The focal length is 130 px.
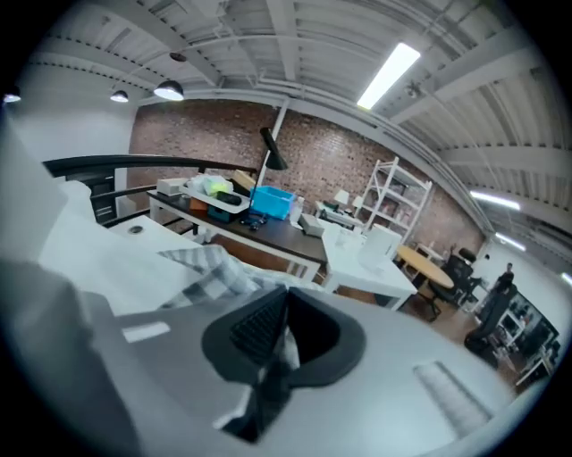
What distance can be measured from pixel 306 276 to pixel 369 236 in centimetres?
41.2

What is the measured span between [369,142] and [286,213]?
2.59 metres

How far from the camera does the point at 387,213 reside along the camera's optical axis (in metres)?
2.54

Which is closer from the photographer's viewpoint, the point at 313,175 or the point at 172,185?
the point at 172,185

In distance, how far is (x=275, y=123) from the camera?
93.78 inches

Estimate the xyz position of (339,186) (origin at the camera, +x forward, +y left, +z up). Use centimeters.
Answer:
(257.7, -103.6, 71.7)

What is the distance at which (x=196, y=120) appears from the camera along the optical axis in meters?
2.50

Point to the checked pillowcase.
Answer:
(213, 273)

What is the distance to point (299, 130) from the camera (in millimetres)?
2369

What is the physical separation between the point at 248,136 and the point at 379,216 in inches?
128.97

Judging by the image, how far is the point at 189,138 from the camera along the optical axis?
2.64 meters

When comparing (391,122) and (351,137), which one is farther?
(351,137)

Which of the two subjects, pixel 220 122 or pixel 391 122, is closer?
pixel 391 122

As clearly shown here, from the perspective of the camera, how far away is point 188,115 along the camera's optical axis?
8.083ft

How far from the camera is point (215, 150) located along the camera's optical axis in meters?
2.67

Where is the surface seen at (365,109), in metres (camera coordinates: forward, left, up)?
(1.625, -1.275, 1.849)

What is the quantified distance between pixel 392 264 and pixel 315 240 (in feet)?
2.04

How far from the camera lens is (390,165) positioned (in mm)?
1899
